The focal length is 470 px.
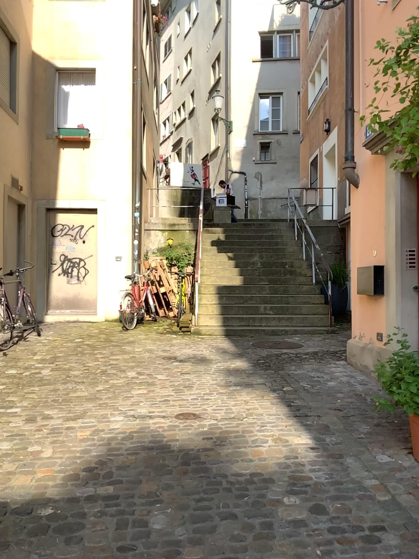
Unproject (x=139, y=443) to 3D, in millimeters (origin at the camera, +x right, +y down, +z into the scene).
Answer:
(-472, 1103, 3104)

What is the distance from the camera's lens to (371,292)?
466 cm

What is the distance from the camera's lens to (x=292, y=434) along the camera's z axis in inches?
126

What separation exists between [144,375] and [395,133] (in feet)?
10.6

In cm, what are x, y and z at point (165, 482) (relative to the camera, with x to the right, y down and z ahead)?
(-25, 113, 256)

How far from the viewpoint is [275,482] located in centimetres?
254

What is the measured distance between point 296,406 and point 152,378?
156 cm

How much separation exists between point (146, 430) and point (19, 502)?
1061mm

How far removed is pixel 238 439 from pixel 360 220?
2.78m

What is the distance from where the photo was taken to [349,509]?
2.28 m

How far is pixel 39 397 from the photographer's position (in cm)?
408

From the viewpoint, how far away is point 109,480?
8.54 ft

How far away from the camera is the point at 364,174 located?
15.4ft

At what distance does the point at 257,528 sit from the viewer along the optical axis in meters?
2.13

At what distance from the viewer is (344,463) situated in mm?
2762

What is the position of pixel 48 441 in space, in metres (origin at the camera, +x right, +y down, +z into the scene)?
(-1.10, 1.11, 3.15)

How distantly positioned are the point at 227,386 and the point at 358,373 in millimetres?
1362
